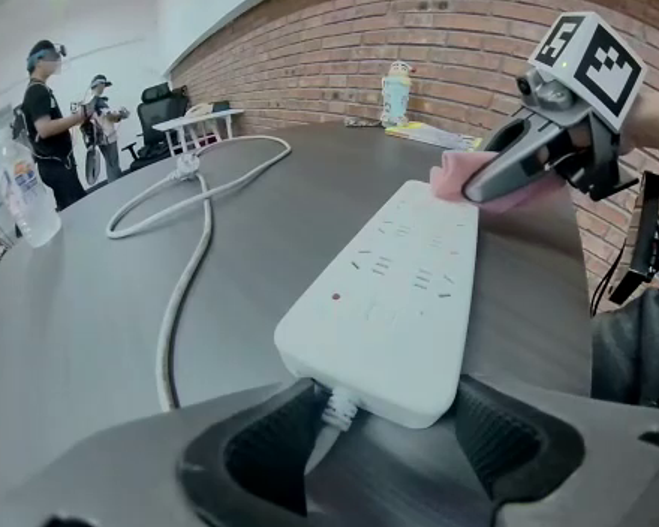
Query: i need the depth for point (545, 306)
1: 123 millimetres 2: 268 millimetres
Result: 1: 123 millimetres
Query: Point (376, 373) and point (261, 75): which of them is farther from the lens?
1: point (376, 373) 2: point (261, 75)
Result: 2: point (261, 75)
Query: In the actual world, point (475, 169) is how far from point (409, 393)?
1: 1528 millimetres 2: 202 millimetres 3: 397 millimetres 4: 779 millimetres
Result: 2: 202 millimetres
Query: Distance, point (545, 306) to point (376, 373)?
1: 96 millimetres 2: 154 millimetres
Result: 2: 154 millimetres
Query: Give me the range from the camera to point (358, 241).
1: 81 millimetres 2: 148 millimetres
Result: 2: 148 millimetres
